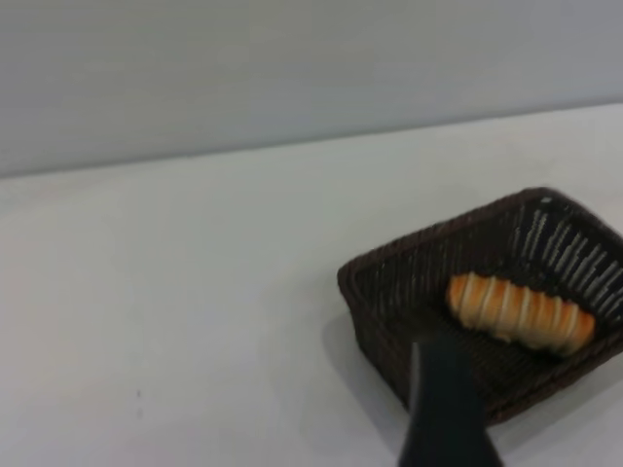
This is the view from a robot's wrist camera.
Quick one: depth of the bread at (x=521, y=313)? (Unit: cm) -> 60.3 cm
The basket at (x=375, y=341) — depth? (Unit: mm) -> 544 mm
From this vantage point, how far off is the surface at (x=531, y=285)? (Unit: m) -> 0.683 m
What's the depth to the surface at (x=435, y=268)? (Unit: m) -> 0.650 m
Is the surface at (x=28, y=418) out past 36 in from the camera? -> No
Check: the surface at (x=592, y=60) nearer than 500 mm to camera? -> No
